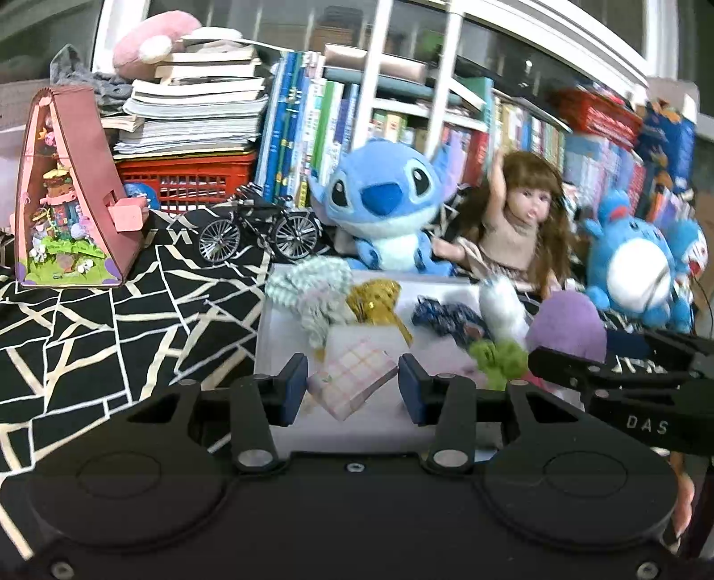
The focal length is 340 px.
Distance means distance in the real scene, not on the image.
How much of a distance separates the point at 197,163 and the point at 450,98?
39.8 cm

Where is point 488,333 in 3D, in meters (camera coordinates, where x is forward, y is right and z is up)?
(0.325, 0.139, -0.054)

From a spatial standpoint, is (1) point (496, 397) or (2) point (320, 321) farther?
(2) point (320, 321)

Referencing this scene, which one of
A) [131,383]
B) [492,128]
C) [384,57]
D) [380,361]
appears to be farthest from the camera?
[492,128]

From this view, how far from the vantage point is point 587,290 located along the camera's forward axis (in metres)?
0.51

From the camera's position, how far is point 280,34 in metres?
0.60

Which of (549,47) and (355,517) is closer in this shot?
(355,517)

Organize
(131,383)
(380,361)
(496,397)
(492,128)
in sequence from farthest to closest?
(492,128) → (131,383) → (380,361) → (496,397)

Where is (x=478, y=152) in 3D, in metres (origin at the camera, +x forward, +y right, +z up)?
(0.501, 0.205, 0.216)

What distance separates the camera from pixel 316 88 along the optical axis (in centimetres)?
41.4

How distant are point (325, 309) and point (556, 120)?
61.3 centimetres

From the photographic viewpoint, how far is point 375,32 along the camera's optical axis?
39.0 cm

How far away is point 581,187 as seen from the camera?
1.839 ft

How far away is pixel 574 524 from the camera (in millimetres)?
33

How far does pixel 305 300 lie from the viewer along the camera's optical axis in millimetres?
290

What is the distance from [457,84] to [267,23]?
47.6cm

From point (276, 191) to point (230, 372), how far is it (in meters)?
0.30

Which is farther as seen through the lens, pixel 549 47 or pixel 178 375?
pixel 549 47

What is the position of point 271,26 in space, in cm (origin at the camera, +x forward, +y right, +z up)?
(58.3, -19.4, 59.0)

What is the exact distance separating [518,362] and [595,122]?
63.5 cm

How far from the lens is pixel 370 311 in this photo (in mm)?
316

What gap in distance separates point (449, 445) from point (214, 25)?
0.88 m

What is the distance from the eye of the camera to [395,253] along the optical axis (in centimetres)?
42.5
